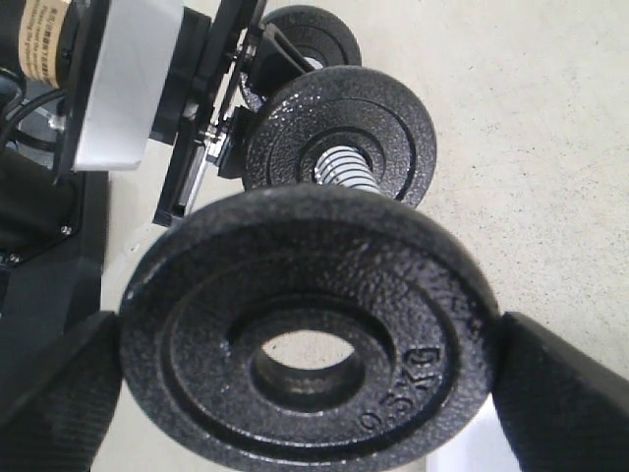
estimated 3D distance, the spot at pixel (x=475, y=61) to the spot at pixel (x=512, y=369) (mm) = 287
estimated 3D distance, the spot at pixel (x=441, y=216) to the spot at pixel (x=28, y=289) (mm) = 373
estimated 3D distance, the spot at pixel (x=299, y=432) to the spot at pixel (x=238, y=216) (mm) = 52
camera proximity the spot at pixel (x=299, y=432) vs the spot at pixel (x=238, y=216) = spot at pixel (x=238, y=216)
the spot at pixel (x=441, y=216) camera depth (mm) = 304
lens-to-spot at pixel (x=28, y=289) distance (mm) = 444
